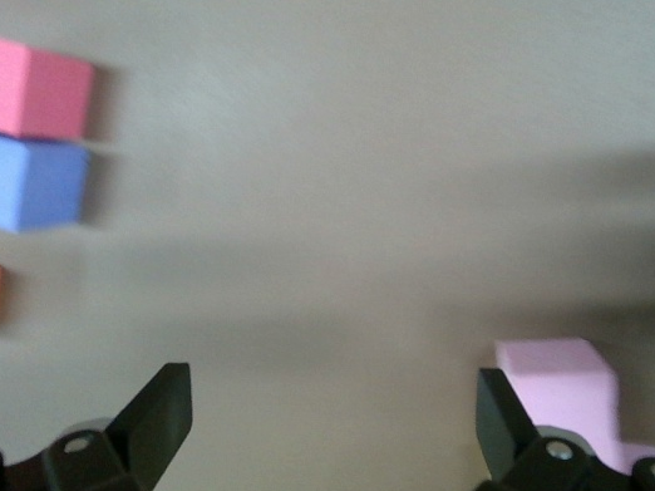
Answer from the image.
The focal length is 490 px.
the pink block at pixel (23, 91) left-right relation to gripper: left
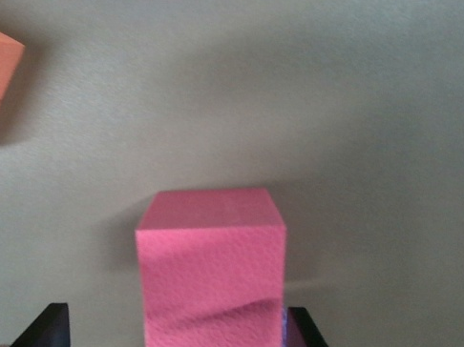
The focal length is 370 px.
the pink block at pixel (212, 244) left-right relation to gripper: right
